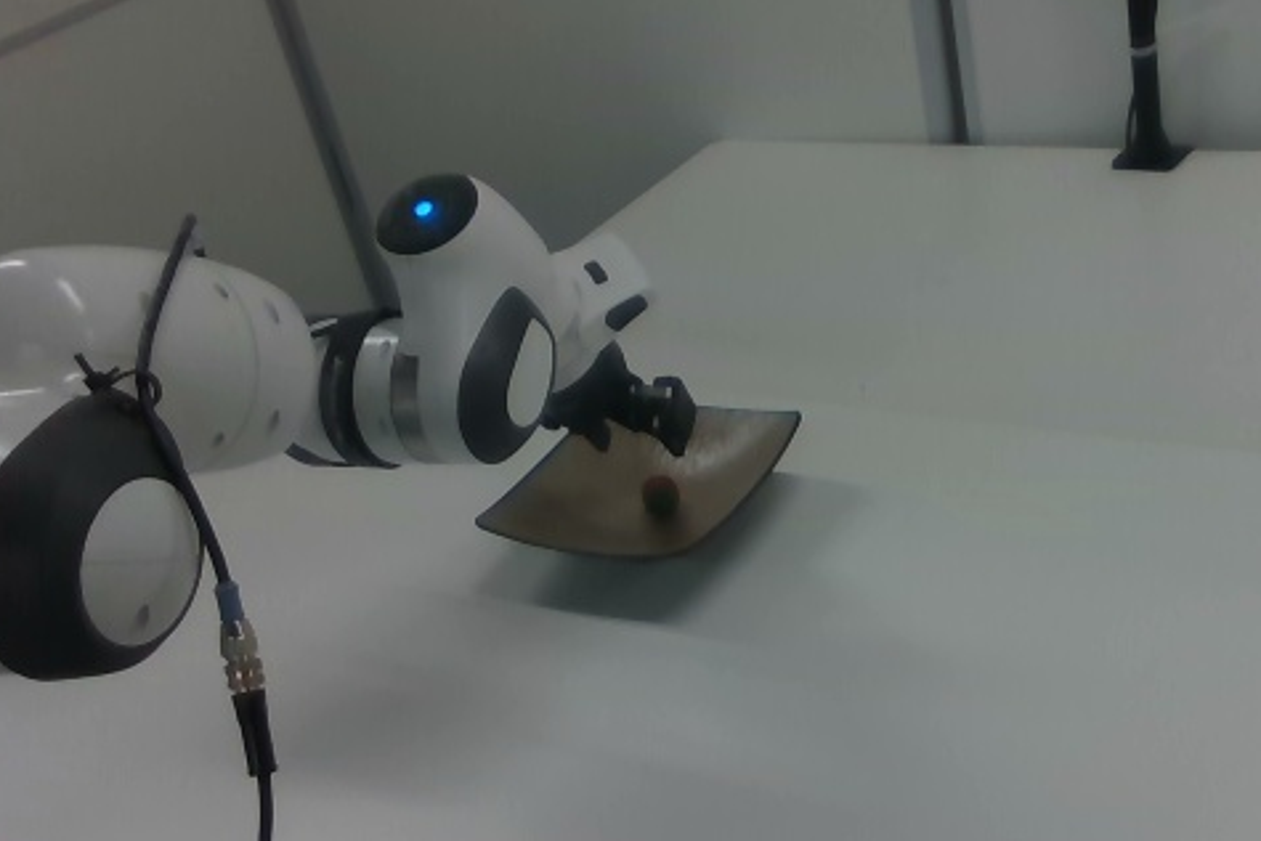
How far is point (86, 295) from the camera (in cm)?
70.0
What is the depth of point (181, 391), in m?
0.736
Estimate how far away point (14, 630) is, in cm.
61.6
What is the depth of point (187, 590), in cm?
66.7
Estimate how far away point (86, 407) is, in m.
0.662
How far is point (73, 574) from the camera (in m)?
0.615
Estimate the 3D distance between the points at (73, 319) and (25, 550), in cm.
13.0
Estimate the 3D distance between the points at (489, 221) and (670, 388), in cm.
23.9
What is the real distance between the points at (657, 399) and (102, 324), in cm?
54.4
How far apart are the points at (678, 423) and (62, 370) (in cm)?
57.9
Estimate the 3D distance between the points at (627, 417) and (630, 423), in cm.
0.5
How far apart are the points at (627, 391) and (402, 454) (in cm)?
22.1
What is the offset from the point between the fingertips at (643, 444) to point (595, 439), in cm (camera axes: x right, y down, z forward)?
-3.8, -0.4, -1.0
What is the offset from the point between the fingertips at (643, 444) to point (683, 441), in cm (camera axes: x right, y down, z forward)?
3.5, -0.1, -3.2
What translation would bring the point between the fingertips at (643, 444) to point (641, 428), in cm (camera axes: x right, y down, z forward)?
0.6, -1.0, -7.7
